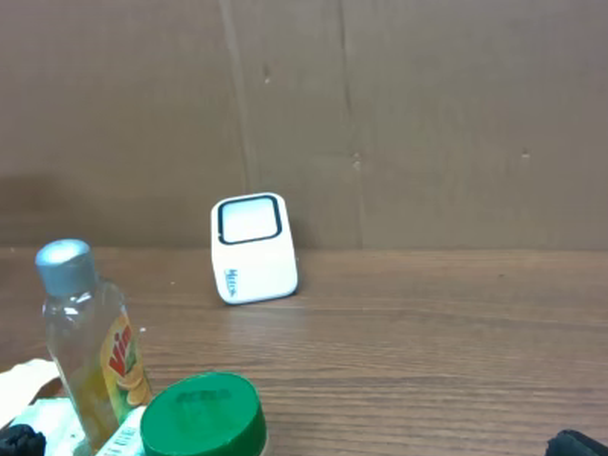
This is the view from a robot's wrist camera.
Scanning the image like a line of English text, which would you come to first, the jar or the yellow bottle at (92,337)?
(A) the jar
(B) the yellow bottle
(B)
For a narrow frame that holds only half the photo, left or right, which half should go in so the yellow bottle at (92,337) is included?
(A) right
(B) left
(B)
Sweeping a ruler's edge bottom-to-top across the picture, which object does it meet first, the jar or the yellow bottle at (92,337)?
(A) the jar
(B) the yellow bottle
(A)
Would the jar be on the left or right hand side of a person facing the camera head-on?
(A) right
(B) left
(A)
